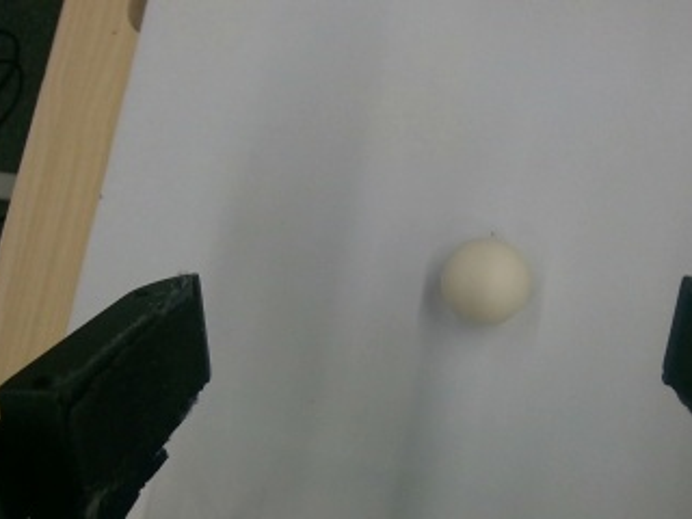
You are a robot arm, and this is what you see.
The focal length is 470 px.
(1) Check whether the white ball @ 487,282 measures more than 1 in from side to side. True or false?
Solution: True
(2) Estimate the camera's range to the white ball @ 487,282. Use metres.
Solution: Approx. 0.202 m
